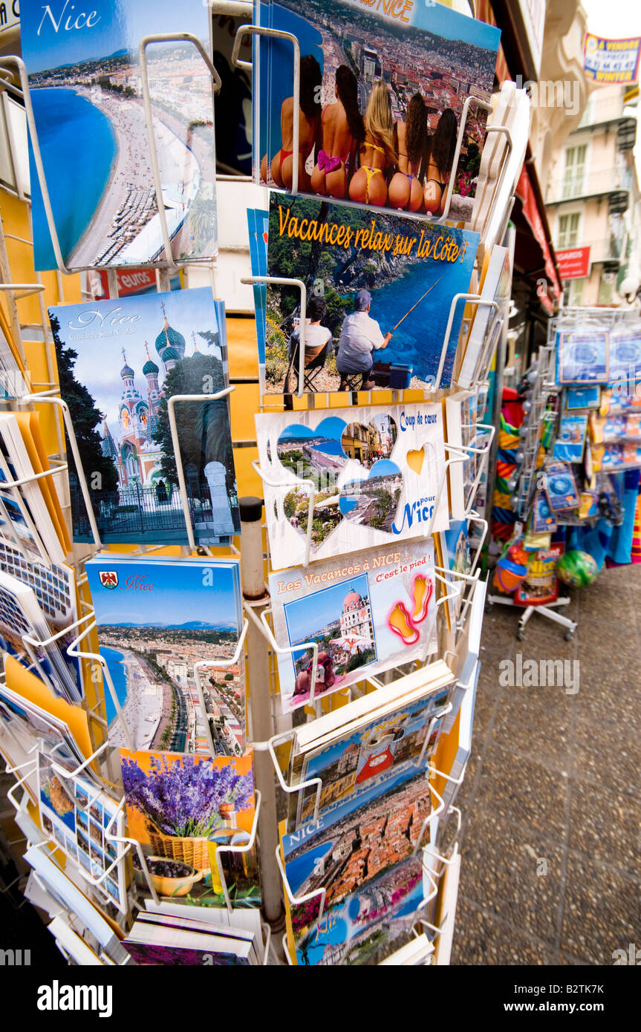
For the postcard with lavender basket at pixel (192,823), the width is four inches.
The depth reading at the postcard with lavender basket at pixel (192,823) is seventeen inches.
